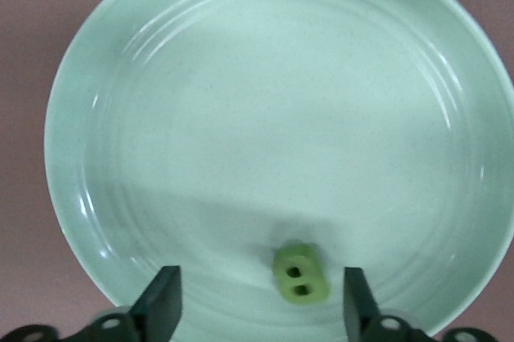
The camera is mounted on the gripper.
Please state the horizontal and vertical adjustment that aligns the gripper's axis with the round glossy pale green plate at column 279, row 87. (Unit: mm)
right: 7 mm; up: 89 mm
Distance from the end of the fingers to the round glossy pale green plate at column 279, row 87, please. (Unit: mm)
90 mm
